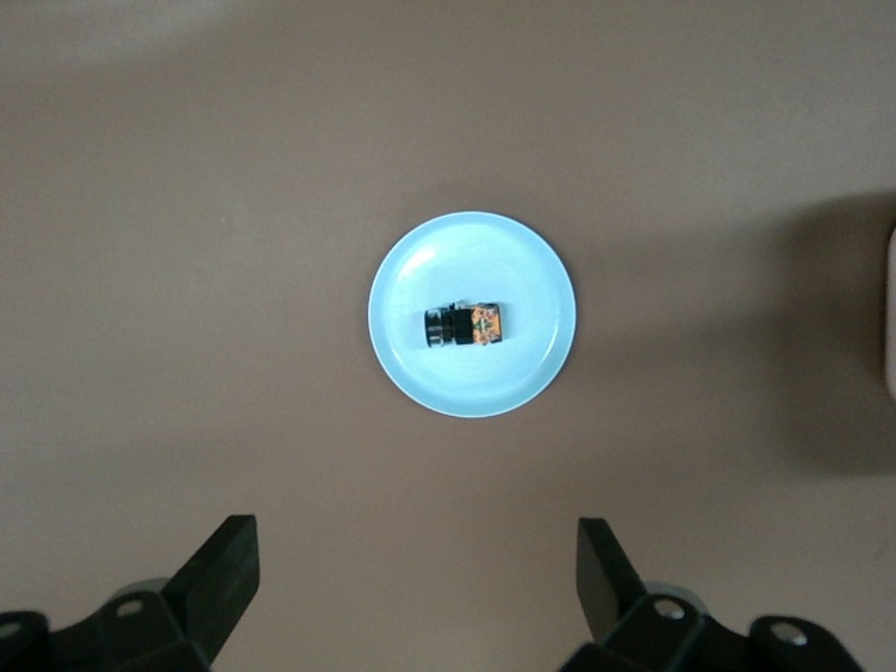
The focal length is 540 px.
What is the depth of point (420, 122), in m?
0.479
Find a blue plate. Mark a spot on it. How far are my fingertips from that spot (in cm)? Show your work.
Where the fingertips would meet: at (418, 547), depth ~ 16.4 cm
Blue plate: at (462, 258), depth ~ 48.9 cm
Forward = object depth - fingertip depth = 48.9 - 16.4 = 32.5 cm
Right of the fingertips ~ 2.0 cm
Down from the fingertips ~ -13.8 cm
Total distance = sqrt(forward**2 + right**2 + down**2) = sqrt(32.5**2 + 2.0**2 + (-13.8)**2) = 35.4 cm
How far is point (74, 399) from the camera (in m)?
0.546
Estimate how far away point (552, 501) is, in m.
0.529
